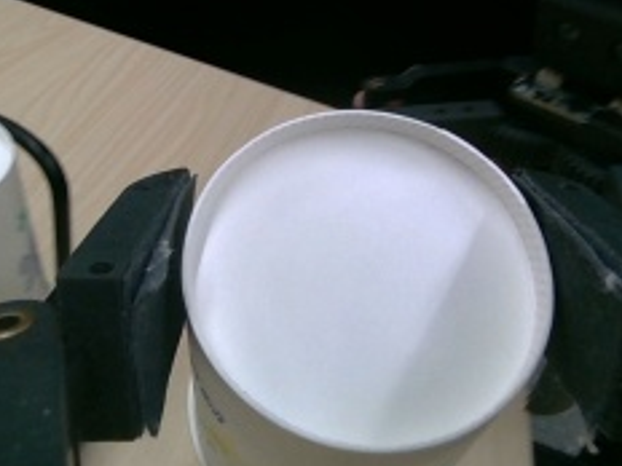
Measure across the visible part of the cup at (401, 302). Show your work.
Real size ≈ 4.9 cm
Opposite edges: (186, 302), (550, 302)
Size in the image = 550 - 186 = 364 px
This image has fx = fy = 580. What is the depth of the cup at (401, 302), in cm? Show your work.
Distance from the camera = focal length · real size / size in the image = 580 · 4.9 / 364 = 7.8 cm
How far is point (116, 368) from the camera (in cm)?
7.0
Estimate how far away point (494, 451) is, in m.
0.298
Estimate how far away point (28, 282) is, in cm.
19.5
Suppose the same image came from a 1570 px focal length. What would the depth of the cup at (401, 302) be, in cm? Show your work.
Distance from the camera = focal length · real size / size in the image = 1570 · 4.9 / 364 = 21.1 cm
